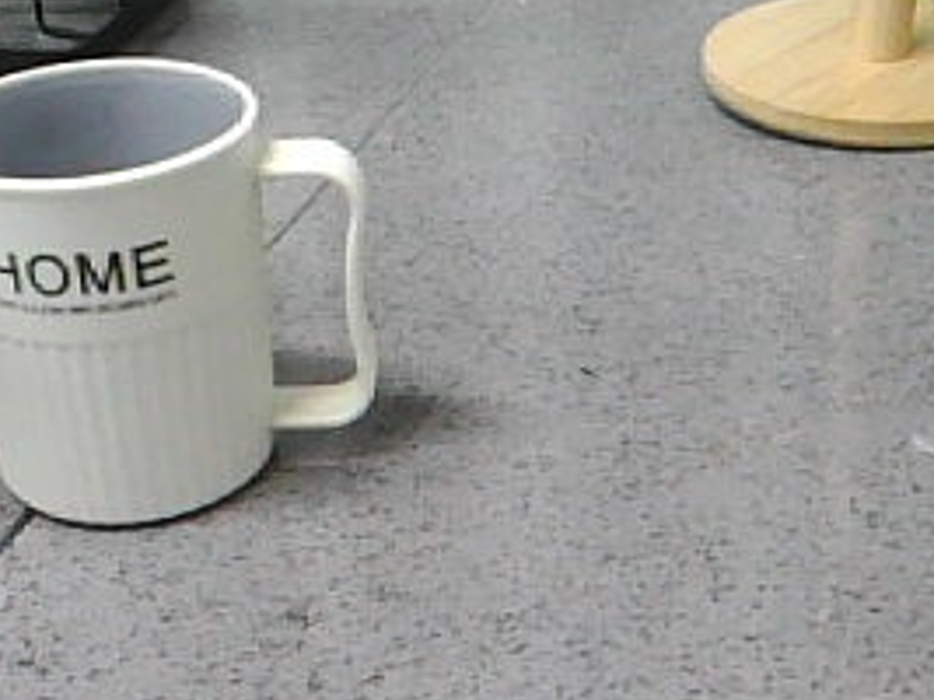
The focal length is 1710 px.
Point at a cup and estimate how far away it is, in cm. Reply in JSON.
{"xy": [92, 187], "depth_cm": 37.2}
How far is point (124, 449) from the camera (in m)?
0.414
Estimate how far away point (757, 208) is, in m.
0.562
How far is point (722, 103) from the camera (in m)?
0.639
